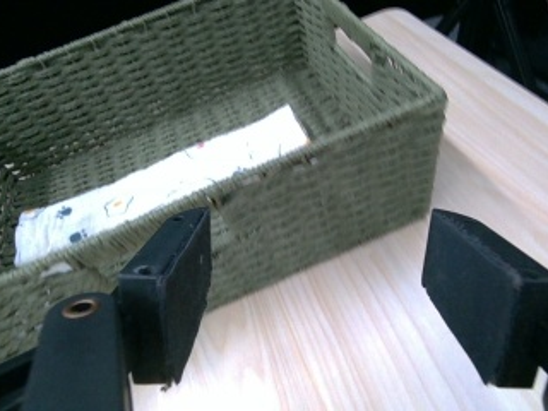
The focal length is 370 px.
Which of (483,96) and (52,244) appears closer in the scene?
(52,244)

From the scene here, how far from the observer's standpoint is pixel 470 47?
1261mm

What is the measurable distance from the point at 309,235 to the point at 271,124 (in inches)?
5.69

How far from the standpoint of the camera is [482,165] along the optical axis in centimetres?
33.0

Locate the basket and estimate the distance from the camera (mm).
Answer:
[331, 197], 250 mm

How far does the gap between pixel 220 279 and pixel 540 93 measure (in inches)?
53.23

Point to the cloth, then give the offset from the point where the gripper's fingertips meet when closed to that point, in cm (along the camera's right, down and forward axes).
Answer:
(177, 184), offset (-10.2, -2.7, 24.1)

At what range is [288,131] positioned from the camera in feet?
1.156

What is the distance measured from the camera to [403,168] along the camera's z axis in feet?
0.830

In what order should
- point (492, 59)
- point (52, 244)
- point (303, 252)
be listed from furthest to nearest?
point (492, 59) > point (52, 244) > point (303, 252)

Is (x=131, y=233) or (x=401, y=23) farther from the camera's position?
(x=401, y=23)

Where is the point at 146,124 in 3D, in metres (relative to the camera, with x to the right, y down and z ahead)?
(-0.150, -0.096, 0.442)

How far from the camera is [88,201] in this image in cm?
36.5

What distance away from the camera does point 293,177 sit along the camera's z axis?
0.225 m

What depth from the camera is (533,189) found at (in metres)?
0.305

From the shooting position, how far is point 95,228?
341 mm

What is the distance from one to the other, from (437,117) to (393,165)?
0.040 metres

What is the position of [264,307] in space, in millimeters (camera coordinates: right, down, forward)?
(-7, 80, 291)

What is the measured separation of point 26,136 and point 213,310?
0.949ft
